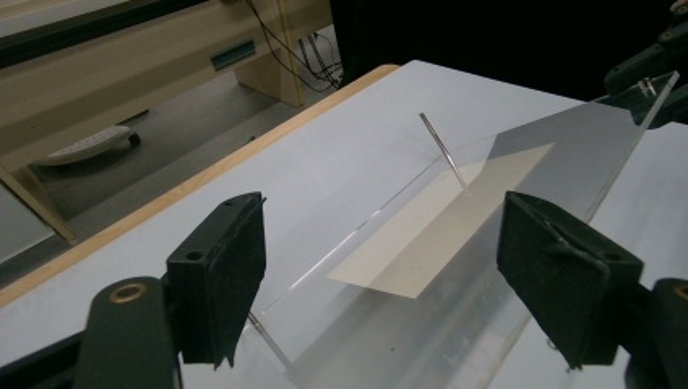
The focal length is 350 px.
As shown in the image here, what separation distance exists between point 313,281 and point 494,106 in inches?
15.51

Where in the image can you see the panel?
(568, 138)

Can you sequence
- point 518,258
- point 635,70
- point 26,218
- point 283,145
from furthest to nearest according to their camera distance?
point 26,218
point 283,145
point 635,70
point 518,258

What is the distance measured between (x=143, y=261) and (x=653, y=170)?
1.932 ft

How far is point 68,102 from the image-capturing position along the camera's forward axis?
1.141 meters

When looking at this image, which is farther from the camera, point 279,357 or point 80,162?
point 80,162

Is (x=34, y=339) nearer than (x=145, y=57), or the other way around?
(x=34, y=339)

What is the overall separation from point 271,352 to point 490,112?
1.464 feet

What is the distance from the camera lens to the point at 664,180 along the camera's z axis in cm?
38.7

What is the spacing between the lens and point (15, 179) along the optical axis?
113.1cm

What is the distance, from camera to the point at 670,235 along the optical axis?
0.337 metres

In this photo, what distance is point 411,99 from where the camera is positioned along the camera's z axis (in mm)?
585

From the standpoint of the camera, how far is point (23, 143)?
3.622 feet

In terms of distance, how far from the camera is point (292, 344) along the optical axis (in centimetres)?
30.6

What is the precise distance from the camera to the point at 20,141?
43.19 inches

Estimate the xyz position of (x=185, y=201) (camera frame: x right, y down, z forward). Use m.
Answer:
(-0.209, 0.009, 0.462)

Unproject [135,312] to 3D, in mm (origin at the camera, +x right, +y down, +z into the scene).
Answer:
(-34, 19, 58)

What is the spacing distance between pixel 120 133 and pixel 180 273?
1.905 metres
